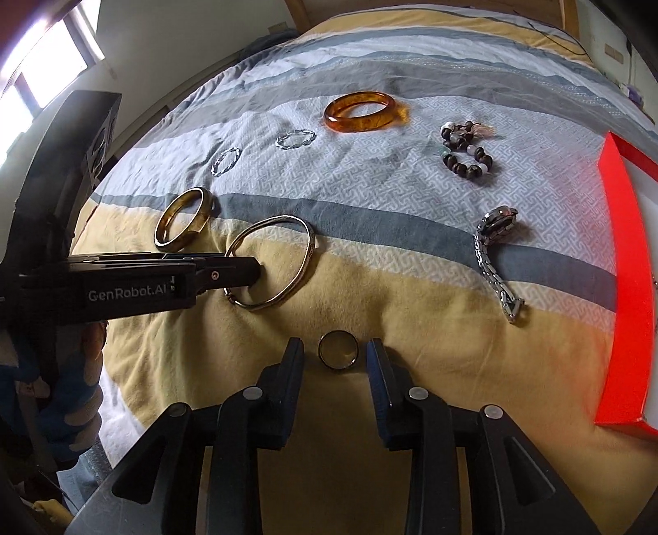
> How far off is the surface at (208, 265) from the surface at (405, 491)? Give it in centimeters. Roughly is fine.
14 cm
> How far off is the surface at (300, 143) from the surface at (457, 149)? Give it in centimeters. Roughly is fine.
14 cm
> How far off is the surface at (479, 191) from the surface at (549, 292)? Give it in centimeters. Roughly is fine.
8 cm
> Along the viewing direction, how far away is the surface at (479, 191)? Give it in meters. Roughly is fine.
0.13 m
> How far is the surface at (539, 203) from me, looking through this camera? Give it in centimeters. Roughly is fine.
11 cm
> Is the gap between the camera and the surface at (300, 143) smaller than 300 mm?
yes
